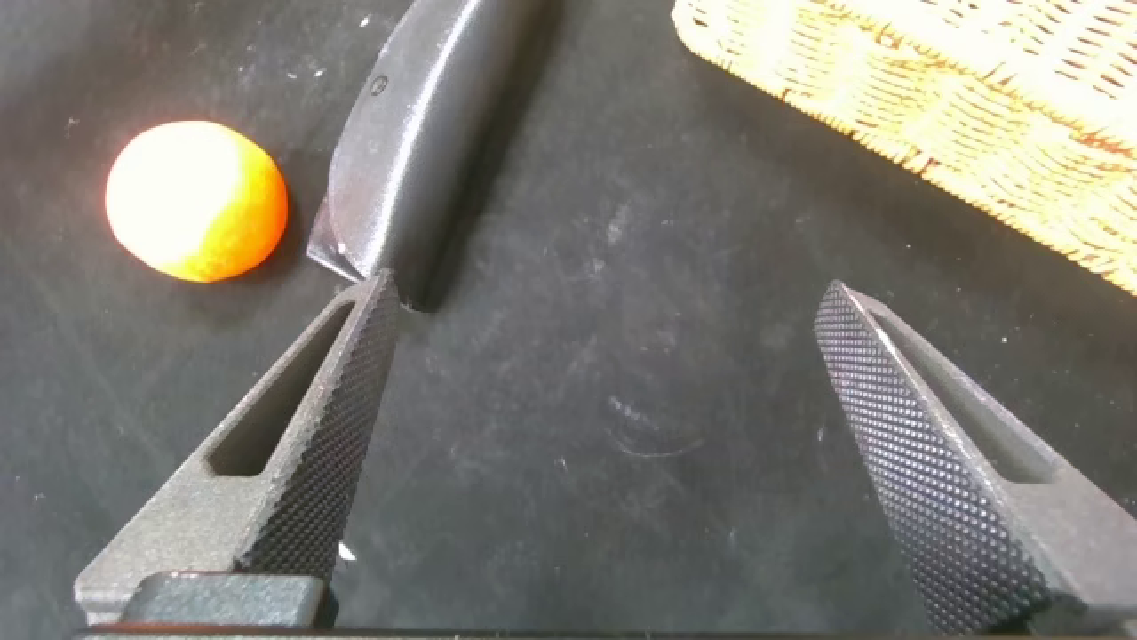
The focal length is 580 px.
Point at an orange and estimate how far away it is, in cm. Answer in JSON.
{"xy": [196, 184], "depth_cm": 25.4}
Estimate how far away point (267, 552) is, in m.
0.080
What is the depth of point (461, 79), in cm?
25.0
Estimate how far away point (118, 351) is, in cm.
30.1
